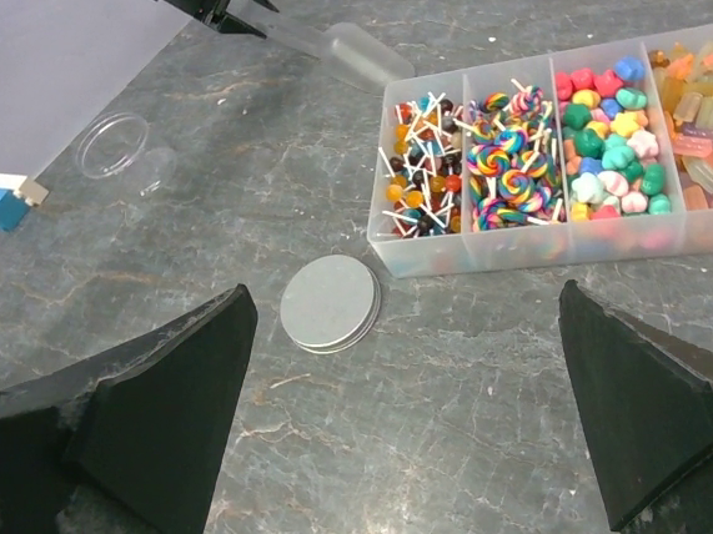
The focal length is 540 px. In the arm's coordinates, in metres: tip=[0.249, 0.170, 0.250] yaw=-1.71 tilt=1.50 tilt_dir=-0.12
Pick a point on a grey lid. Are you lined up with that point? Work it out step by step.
Grey lid: at (330, 297)
Going straight down, the gripper lands at: (514, 472)
Gap right in the image ≈ -0.131 m
Gap up in the image ≈ 0.137 m
Image right, in the arm's axes = (cos(yaw), sin(yaw)) = (cos(-1.71), sin(-1.71)) = (-0.139, -0.990)
Image up, in the arm's axes = (-sin(yaw), cos(yaw)) = (0.990, -0.139)
Move = gap right × image right + gap up × image up = -0.131 × (-0.139, -0.990) + 0.137 × (0.990, -0.139) = (0.154, 0.111) m
New position = tip + move = (0.249, 0.170) + (0.154, 0.111) = (0.403, 0.281) m
Distance to move = √(0.154² + 0.111²) = 0.190 m
Lined up (within 0.02 m)? 0.190 ≥ 0.02, so no
